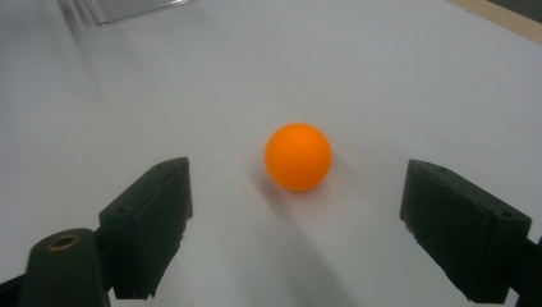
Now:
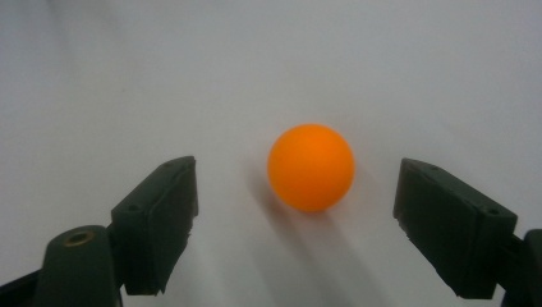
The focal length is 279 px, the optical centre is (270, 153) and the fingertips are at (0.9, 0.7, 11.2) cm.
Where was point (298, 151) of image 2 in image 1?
[288, 143]
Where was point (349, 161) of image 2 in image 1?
[328, 152]
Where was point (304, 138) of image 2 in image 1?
[292, 134]
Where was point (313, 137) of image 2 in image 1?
[299, 132]
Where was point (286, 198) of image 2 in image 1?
[281, 181]
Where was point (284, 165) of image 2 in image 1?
[277, 154]
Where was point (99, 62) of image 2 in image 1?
[119, 86]
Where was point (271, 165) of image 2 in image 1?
[267, 157]
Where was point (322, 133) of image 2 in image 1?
[306, 130]
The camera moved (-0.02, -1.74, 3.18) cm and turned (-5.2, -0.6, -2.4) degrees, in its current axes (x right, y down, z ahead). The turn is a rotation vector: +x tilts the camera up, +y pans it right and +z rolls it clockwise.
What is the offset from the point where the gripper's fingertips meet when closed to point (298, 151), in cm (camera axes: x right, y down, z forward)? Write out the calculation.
Same point in image 1: (288, 143)
Lens distortion: small
Without the rotation = (288, 143) rotated by (5.2, 0.6, 2.4) degrees = (292, 118)
Parallax in y = 118 - 151 = -33 px
Pixels from centre = 118 - 153 = -35 px
Depth = (focal length · move down - pixels from centre · move ahead) / parallax = (279 · (-1.74) - (-35) · 3.18) / (-33) = (-485.46 - (-111.3)) / (-33) = -374.16 / (-33) = 11.3 cm
Right of the camera = (x - centre x) · depth / focal length = (298 - 270) · 11.3 / 279 = 1.1 cm
Down from the camera = (y - centre y) · depth / focal length = (151 - 153) · 11.3 / 279 = -0.1 cm
Offset = (right, down, depth) - fingertips = (1.1, -0.1, 11.3) - (0.9, 0.7, 11.2) = (0.2, -0.8, 0.1) cm
Would closing now pinch that exact spot? yes
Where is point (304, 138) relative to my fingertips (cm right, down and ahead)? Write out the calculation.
Same point in image 1: (292, 134)
Lens distortion: small
Without the rotation = (292, 134) rotated by (5.2, 0.6, 2.4) degrees = (297, 109)
Parallax in y = 109 - 138 = -29 px
Pixels from centre = 109 - 153 = -44 px
Depth = (focal length · move down - pixels from centre · move ahead) / parallax = (279 · (-1.74) - (-44) · 3.18) / (-29) = (-485.46 - (-139.92)) / (-29) = -345.54 / (-29) = 11.9 cm
Right of the camera = (x - centre x) · depth / focal length = (304 - 270) · 11.9 / 279 = 1.5 cm
Down from the camera = (y - centre y) · depth / focal length = (138 - 153) · 11.9 / 279 = -0.6 cm
Offset = (right, down, depth) - fingertips = (1.5, -0.6, 11.9) - (0.9, 0.7, 11.2) = (0.6, -1.3, 0.7) cm
Would closing now pinch that exact spot? maybe
